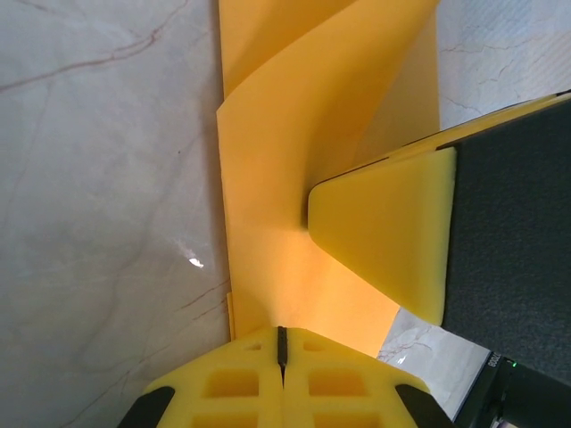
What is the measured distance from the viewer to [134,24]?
0.06 m

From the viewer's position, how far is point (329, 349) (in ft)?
0.25

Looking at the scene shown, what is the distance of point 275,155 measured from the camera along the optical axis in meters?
0.08

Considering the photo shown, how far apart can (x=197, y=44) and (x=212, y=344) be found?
64mm

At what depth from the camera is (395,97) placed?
118mm

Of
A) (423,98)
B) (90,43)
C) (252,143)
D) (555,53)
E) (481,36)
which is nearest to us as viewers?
(90,43)

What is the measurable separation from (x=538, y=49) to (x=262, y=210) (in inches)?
10.79

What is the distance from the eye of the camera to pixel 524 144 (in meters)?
0.06

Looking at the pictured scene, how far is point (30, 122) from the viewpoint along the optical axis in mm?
49

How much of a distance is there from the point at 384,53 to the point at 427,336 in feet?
0.49

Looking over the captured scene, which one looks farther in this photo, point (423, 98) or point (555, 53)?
point (555, 53)

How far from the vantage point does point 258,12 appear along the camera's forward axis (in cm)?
7.2

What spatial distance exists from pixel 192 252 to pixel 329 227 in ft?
0.11

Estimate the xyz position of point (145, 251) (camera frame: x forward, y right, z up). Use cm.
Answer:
(6.5, -2.5, -0.7)

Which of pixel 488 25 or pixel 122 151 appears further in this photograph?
pixel 488 25

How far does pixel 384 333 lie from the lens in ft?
0.46

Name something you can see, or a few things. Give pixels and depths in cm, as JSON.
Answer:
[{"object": "paper plane", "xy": [294, 135], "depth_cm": 8.5}]

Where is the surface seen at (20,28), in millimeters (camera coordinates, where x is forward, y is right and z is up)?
(47, -35, 25)
